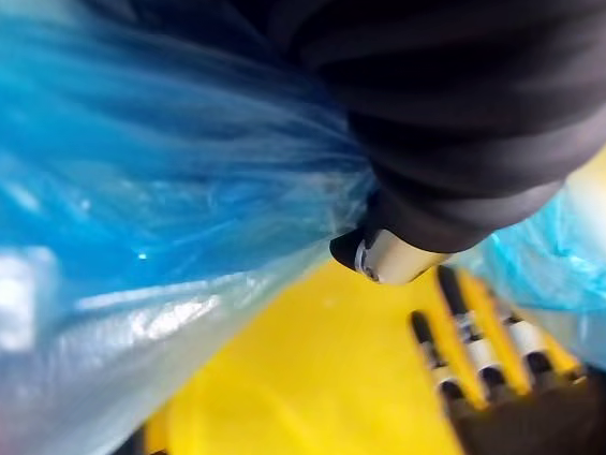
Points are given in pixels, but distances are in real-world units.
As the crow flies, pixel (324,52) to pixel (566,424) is 0.139 m.
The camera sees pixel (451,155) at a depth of 0.064 m.
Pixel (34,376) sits 0.140 m from the camera.
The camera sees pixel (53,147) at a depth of 0.139 m.
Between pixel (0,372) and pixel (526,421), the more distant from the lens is pixel (0,372).
